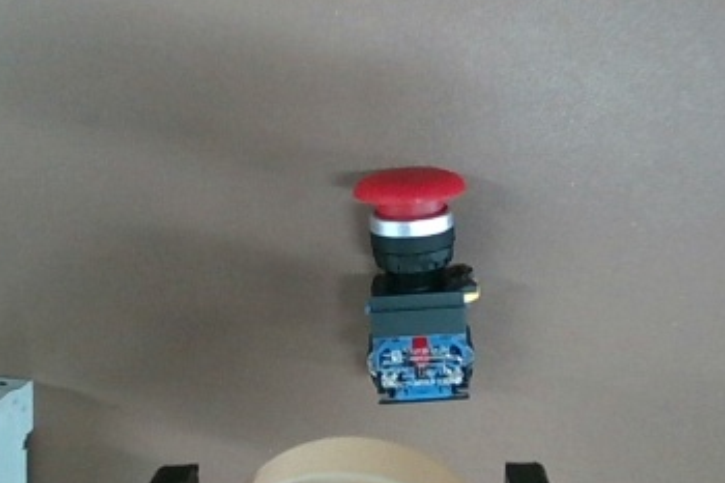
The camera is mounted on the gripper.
**Can u tell how long the red pushbutton @ (404,193) is
No need to be exact. Reply in plain English.**
I'd put the red pushbutton @ (404,193) at 0.04 meters.

